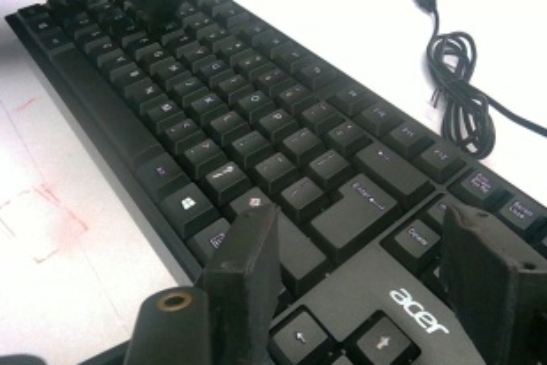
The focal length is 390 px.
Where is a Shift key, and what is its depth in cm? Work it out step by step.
Location: (365, 211)
Opposite edges: (338, 201), (371, 238)
Apparent span = sqrt((371 - 338)**2 + (238 - 201)**2) = 50 px
True span ~ 2.0 cm
Distance from the camera = focal length * true span / apparent span = 390 * 2.0 / 50 = 15.6 cm
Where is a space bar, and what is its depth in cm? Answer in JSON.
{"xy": [135, 144], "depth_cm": 17.8}
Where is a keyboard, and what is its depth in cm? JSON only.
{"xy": [229, 126], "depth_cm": 18.2}
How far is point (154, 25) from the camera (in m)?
0.240
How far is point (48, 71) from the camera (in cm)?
22.1
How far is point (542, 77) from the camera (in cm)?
25.6
